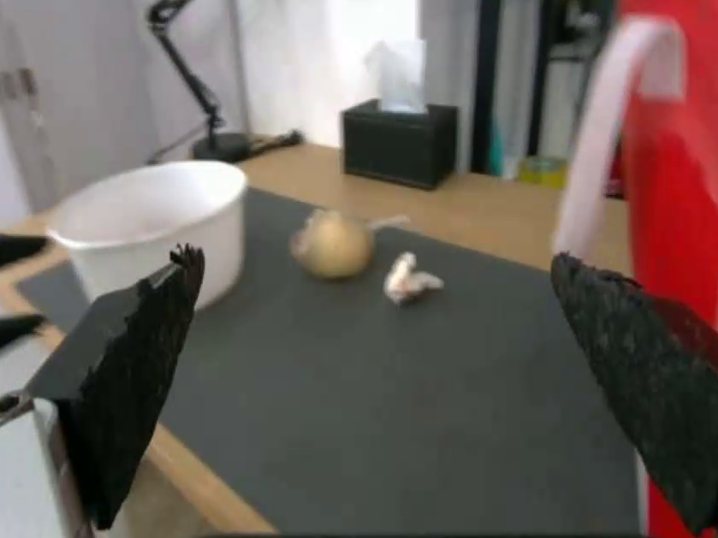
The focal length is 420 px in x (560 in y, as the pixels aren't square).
**Roughly how much farther back than point (655, 66) is point (469, 157)? Use metres. Digits only.**
0.815

**Roughly how much farther back than the white loop handle located at (616, 126) is point (343, 15)? Use metres. Digits only.**
0.729

**Roughly how much farther back than point (68, 381) is point (443, 22)? Use metres. Digits only.**
0.827

**Roughly how much farther back than point (377, 254) is point (160, 49)? Use metres. Digits only.**
0.657

**Find the distance between the white loop handle located at (616, 126) and point (443, 22). Use metres. Digits only.**
0.802

